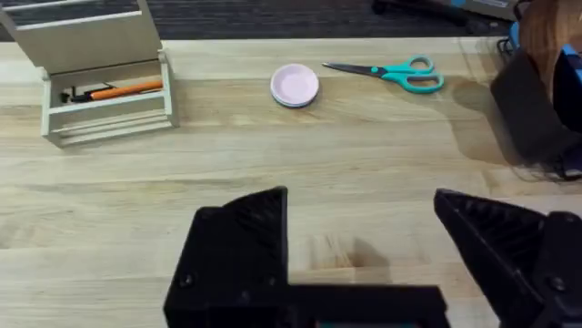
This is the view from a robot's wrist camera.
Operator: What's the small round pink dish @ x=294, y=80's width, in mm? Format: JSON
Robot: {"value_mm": 81}
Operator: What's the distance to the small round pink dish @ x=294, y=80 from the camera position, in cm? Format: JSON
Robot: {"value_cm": 56.9}
